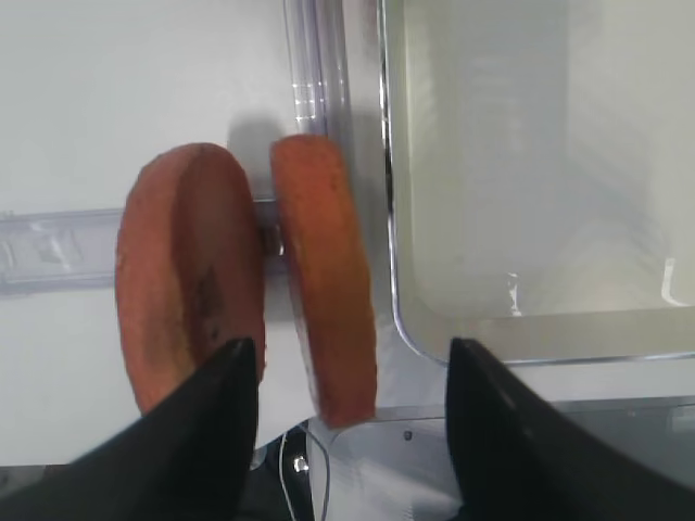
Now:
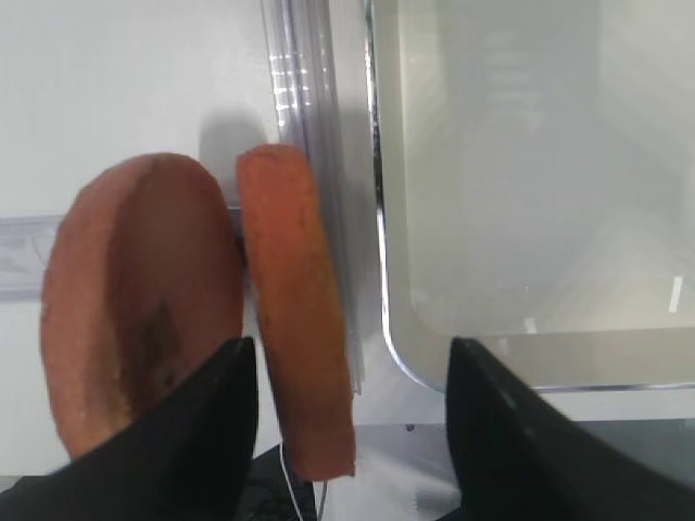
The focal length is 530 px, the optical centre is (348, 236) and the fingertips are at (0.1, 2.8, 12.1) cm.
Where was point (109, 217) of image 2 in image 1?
[172, 186]
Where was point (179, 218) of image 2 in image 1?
[220, 198]
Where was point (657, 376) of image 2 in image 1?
[634, 351]
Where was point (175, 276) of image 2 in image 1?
[218, 247]
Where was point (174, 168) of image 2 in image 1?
[216, 155]
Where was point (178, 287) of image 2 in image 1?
[220, 257]
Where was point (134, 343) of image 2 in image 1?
[192, 293]
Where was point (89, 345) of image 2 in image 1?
[158, 290]
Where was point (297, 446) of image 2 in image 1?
[325, 396]
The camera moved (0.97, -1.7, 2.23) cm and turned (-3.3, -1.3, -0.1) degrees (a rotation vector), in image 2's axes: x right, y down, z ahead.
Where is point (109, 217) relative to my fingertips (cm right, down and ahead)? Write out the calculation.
Match in image 1: (172, 186)
Lens distortion: small
With the camera's turn undone = (172, 186) rotated by (3.3, 1.3, 0.1) degrees = (184, 155)
Parallax in x = 184 − 109 = 75 px
Pixels from centre = 184 − 348 = -164 px
Depth = (focal length × move right − pixels from centre × move ahead) / parallax = (530 × 0.97 − (-164) × 2.23) / 75 = (514.1 − (-365.72)) / 75 = 879.82 / 75 = 11.7 cm
Right of the camera = (x − centre x) × depth / focal length = (109 − 348) × 11.7 / 530 = -5.3 cm
Down from the camera = (y − centre y) × depth / focal length = (217 − 236) × 11.7 / 530 = -0.4 cm
Offset = (right, down, depth) − fingertips = (-5.3, -0.4, 11.7) − (0.1, 2.8, 12.1) = (-5.4, -3.2, -0.4) cm
Is that point where the fingertips would close? no
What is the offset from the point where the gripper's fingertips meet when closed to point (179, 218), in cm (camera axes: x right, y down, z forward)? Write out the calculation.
Match in image 1: (220, 198)
Lens distortion: small
With the camera's turn undone = (220, 198) rotated by (3.3, 1.3, 0.1) degrees = (232, 167)
Parallax in x = 232 − 179 = 53 px
Pixels from centre = 232 − 348 = -116 px
Depth = (focal length × move right − pixels from centre × move ahead) / parallax = (530 × 0.97 − (-116) × 2.23) / 53 = (514.1 − (-258.68)) / 53 = 772.78 / 53 = 14.6 cm
Right of the camera = (x − centre x) × depth / focal length = (179 − 348) × 14.6 / 530 = -4.7 cm
Down from the camera = (y − centre y) × depth / focal length = (218 − 236) × 14.6 / 530 = -0.5 cm
Offset = (right, down, depth) − fingertips = (-4.7, -0.5, 14.6) − (0.1, 2.8, 12.1) = (-4.8, -3.3, 2.5) cm
Is that point where the fingertips would close? no
